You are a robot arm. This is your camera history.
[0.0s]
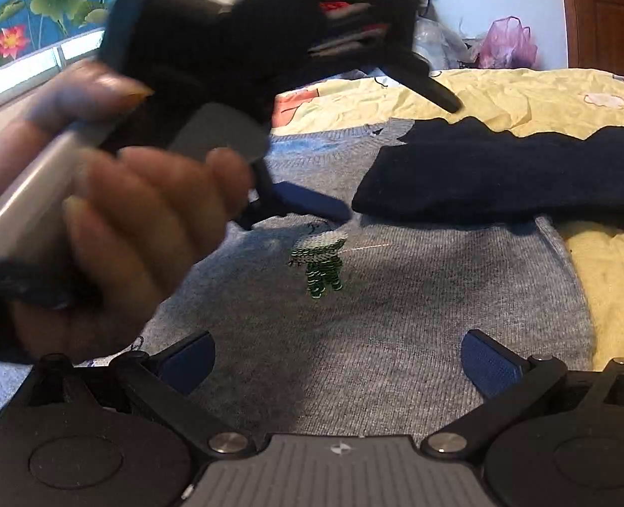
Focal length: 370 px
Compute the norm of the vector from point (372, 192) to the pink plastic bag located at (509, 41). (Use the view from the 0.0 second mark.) ~179.8cm
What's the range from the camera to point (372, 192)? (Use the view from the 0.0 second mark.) ~23.9cm
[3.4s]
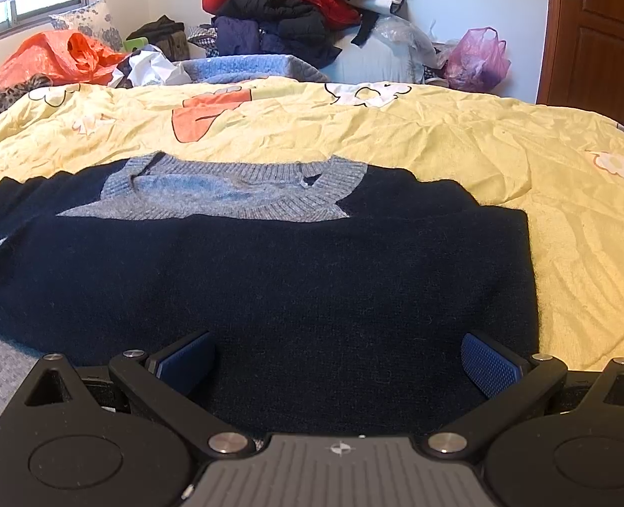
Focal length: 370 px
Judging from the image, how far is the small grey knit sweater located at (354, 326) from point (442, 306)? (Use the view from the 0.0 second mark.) ~4.1cm
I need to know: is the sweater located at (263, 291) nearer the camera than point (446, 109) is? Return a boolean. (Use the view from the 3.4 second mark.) true
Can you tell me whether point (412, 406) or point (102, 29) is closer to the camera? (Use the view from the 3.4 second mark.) point (412, 406)
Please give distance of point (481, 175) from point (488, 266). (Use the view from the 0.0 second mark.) ~7.8cm
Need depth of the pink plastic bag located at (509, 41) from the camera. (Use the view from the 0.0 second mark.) ~142.5cm
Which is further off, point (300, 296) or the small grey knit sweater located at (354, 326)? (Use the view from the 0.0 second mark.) point (300, 296)
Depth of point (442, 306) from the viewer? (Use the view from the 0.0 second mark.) ~16.0cm
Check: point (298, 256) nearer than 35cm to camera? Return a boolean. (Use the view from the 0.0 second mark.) true
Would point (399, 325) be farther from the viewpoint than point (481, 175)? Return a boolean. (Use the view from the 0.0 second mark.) false
